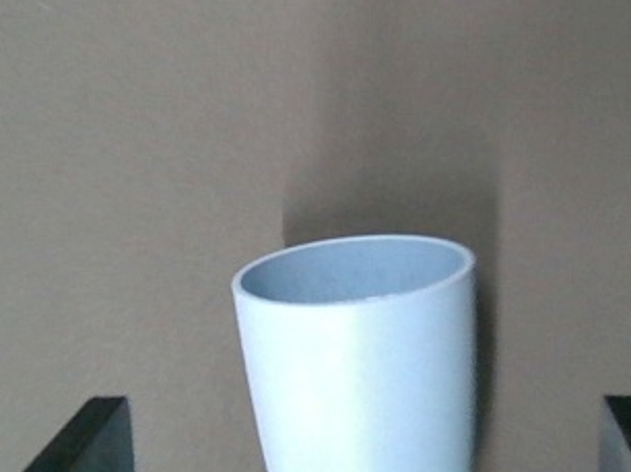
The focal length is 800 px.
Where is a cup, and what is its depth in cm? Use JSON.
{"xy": [355, 437], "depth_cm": 23.8}
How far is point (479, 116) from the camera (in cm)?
30.0
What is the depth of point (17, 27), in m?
0.292
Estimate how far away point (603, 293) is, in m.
0.302
